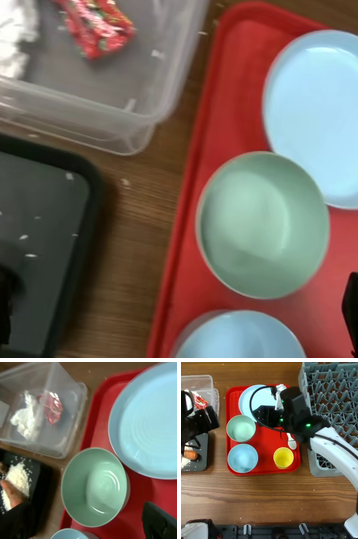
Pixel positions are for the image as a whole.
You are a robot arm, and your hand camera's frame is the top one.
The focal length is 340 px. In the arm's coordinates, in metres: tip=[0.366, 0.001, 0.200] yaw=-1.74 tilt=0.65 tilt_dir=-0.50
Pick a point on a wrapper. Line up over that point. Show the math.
Wrapper: at (90, 16)
Spot straight below the gripper: (120, 242)
Offset right in the picture: about -0.034 m
Offset up in the picture: about 0.196 m
Picture right, in the arm's axes = (cos(yaw), sin(yaw)) = (cos(-1.74), sin(-1.74)) = (-0.168, -0.986)
Picture up, in the arm's axes = (-sin(yaw), cos(yaw)) = (0.986, -0.168)
Move = offset right * picture right + offset up * picture up = -0.034 * (-0.168, -0.986) + 0.196 * (0.986, -0.168) = (0.199, 0.001) m
New position = tip + move = (0.366, 0.001) + (0.199, 0.001) = (0.565, 0.002) m
Distance to move = sqrt(0.199^2 + 0.001^2) = 0.199 m
Lined up already (within 0.02 m)? 0.199 >= 0.02, so no
